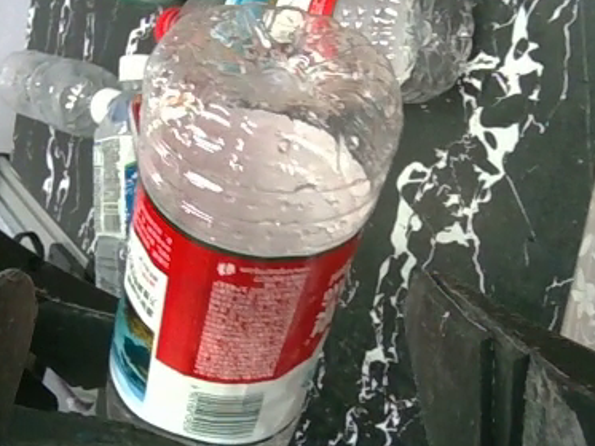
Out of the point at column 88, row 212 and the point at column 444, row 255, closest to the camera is the point at column 444, row 255.
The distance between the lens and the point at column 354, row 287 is 0.395 m.
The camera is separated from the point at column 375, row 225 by 0.382 m.
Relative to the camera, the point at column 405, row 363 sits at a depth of 0.369 m.
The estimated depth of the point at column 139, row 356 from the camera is 0.199 m.
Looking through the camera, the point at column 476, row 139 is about 0.332 m away.
